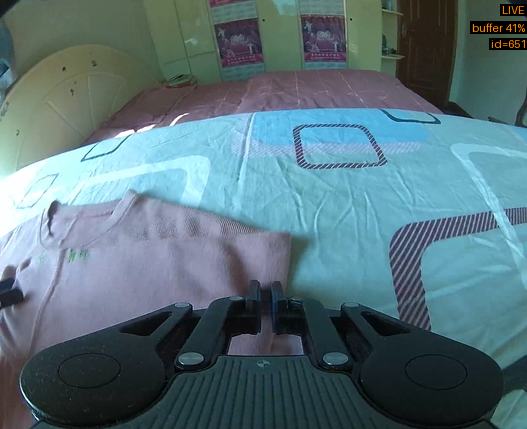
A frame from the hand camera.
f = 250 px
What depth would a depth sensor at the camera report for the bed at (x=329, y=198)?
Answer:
22.1cm.
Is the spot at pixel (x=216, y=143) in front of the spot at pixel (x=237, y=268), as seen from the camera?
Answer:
No.
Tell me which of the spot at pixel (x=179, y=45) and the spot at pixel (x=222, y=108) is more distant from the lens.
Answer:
The spot at pixel (x=179, y=45).
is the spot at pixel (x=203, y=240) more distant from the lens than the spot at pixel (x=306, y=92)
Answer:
No.
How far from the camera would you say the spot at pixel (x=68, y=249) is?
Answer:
21.2cm.
